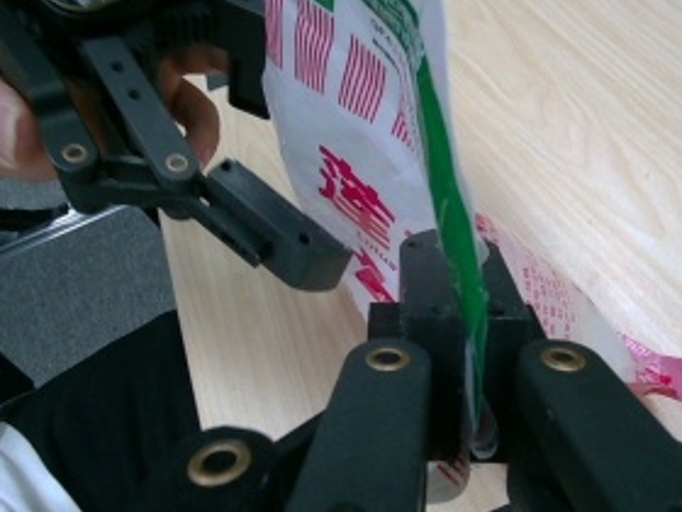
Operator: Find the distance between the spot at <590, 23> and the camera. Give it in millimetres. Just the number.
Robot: 336
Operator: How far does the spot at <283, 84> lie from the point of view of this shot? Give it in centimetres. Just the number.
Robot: 11.9
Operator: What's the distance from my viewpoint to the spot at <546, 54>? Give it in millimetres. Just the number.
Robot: 331
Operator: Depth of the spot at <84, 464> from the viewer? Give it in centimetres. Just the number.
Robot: 33.9
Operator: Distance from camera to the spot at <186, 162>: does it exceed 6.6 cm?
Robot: Yep.
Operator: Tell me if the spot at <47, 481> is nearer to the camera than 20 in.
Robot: Yep.
